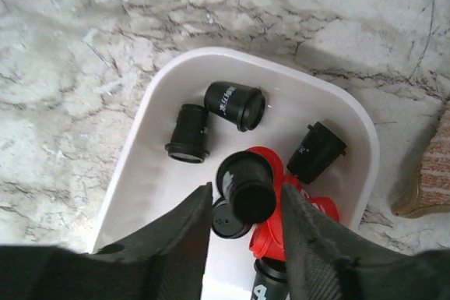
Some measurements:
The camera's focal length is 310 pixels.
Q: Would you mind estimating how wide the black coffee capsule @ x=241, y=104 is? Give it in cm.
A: 3.0 cm
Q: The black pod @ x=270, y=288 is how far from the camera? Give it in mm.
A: 229 mm
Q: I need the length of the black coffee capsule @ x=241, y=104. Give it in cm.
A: 4.8 cm
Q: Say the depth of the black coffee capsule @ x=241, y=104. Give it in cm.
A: 23.3 cm
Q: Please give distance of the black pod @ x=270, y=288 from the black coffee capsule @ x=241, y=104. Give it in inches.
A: 5.5 in
